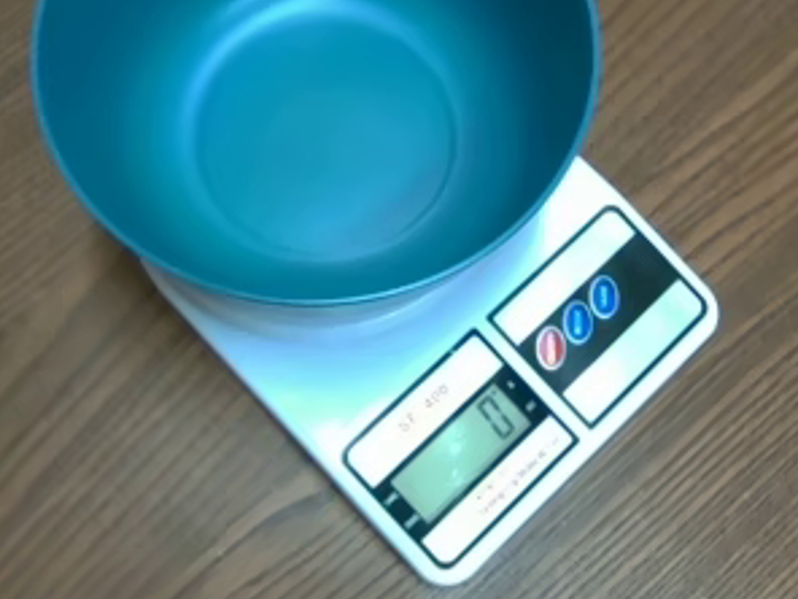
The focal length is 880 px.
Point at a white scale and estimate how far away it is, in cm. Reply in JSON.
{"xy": [448, 392], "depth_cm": 31.2}
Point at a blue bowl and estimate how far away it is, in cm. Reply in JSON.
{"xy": [319, 58], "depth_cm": 32.2}
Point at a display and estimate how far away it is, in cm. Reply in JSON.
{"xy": [456, 460], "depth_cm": 30.9}
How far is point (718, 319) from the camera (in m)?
0.34
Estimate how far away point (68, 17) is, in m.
0.26
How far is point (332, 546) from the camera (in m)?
0.32
